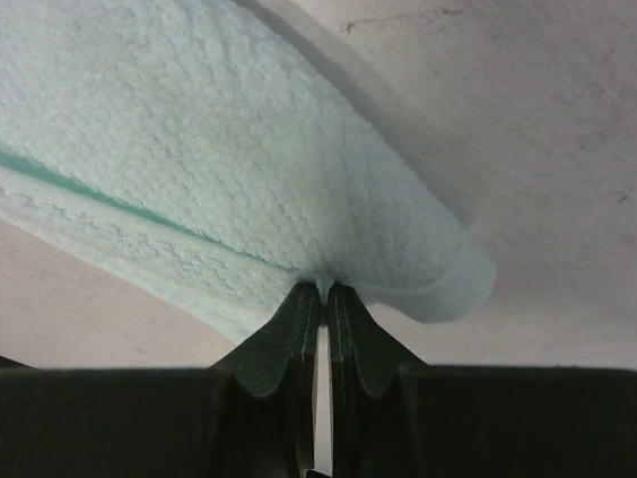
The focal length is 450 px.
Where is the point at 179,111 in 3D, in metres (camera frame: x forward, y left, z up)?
(0.106, 0.033, 0.031)

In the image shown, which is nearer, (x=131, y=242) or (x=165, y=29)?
(x=165, y=29)

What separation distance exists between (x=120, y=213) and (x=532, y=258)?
4.86 inches

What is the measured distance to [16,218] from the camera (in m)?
0.151

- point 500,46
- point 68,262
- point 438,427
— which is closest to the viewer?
point 438,427

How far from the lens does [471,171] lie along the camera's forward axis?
10.6cm

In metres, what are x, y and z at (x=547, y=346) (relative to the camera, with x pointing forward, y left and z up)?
(0.158, -0.082, -0.039)

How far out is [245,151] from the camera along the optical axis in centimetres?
11.2

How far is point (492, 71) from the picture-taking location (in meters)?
0.087

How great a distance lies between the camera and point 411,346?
6.83 inches

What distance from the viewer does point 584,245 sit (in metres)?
0.118

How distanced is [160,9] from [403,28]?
0.159 ft

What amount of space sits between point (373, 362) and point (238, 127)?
62 millimetres

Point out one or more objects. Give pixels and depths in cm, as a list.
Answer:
- towel (192, 132): 11.0 cm

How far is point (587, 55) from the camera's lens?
0.081m

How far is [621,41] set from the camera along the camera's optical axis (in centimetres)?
7.8

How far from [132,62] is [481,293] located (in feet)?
0.381

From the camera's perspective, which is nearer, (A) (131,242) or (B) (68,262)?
(A) (131,242)
